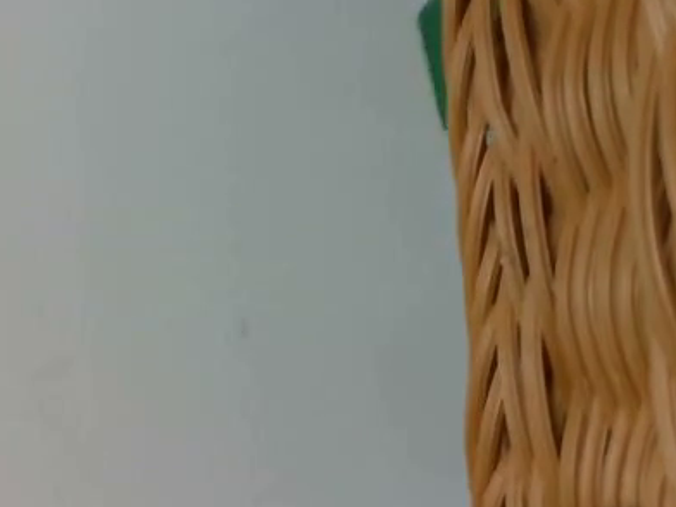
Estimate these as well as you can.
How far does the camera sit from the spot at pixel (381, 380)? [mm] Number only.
372

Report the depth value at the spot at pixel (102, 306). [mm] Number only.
343

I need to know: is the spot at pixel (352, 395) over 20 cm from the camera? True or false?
True

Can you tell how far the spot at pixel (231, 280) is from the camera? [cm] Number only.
36.3

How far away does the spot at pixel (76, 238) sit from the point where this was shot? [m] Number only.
0.347

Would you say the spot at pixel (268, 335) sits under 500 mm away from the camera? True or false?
True

